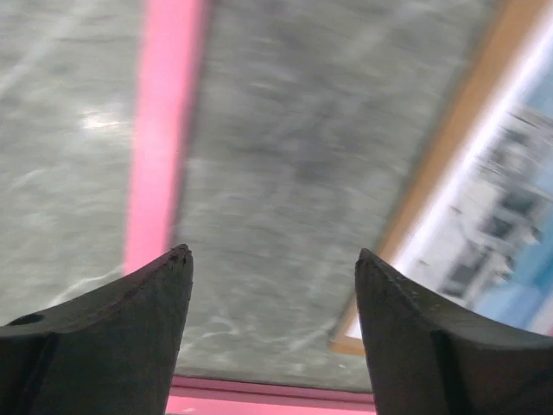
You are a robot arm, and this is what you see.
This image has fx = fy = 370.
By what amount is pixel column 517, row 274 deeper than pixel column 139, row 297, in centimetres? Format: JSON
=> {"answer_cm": 16.0}
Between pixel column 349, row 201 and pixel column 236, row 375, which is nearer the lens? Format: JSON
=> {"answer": "pixel column 349, row 201"}
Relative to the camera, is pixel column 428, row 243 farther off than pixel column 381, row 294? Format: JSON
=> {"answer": true}
